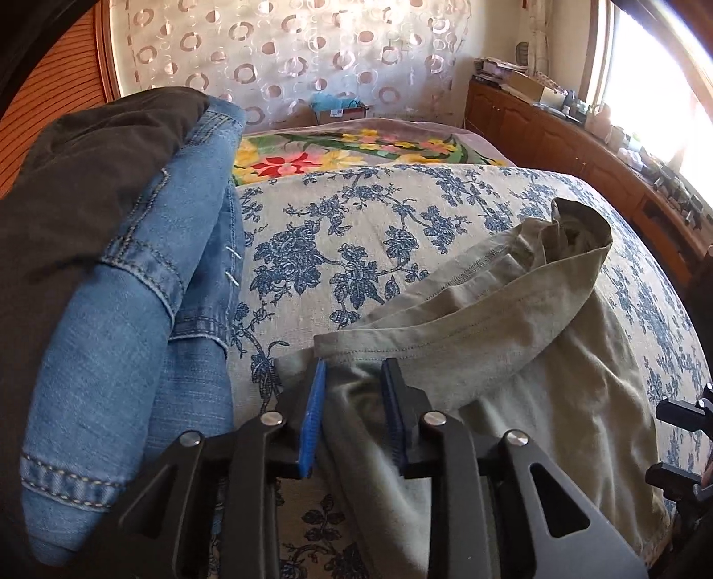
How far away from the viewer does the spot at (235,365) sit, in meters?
Close to 0.131 meters.
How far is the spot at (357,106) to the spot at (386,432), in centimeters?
Looks like 184.7 centimeters.
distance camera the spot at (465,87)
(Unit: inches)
Around 58.8 inches.
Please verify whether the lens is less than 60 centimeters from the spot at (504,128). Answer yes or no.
no
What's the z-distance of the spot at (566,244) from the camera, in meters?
Looks like 0.130 meters.
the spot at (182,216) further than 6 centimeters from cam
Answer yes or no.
yes
